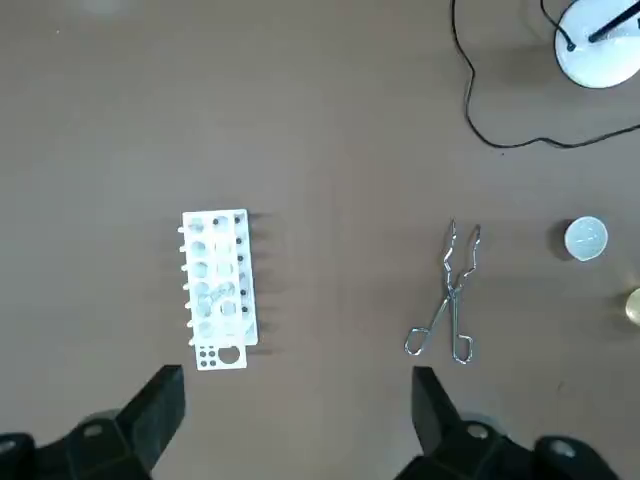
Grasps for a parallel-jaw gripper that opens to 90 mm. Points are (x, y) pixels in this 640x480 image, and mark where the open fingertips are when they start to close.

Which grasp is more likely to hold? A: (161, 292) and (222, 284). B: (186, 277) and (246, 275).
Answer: B

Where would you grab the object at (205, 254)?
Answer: [[186, 290], [248, 285]]

